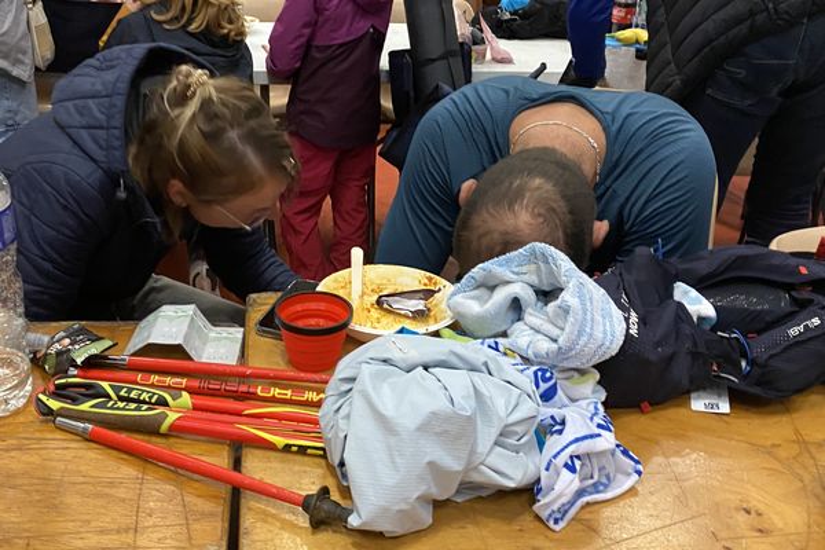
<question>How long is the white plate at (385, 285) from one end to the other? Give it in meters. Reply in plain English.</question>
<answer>Probably 0.20 meters.</answer>
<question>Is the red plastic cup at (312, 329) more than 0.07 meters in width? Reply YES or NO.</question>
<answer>YES</answer>
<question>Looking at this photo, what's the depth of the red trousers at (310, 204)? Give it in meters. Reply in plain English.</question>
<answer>Approximately 3.45 meters.</answer>
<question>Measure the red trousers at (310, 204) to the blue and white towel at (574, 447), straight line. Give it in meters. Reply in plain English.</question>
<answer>Looks like 2.07 meters.</answer>
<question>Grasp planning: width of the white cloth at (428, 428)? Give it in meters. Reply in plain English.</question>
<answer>I'd estimate 0.27 meters.</answer>
